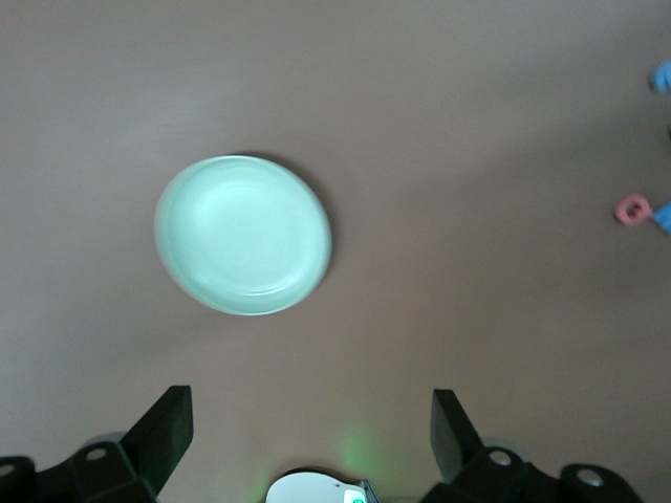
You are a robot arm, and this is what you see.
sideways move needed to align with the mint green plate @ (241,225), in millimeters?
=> Left 108 mm
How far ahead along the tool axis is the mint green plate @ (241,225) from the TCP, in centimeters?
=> 33.5 cm
